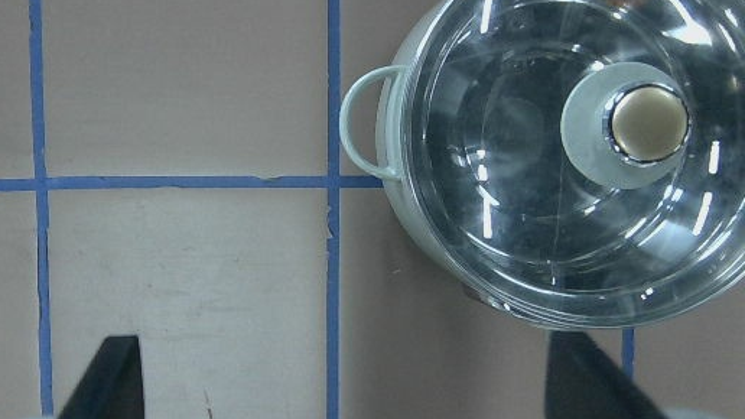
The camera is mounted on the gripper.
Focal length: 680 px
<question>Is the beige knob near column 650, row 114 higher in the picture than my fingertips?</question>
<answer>Yes.</answer>
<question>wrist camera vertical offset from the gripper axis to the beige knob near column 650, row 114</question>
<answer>Up: 38 mm.</answer>
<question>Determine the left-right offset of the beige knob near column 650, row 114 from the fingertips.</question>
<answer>Right: 161 mm.</answer>
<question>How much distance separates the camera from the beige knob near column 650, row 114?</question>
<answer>335 mm.</answer>
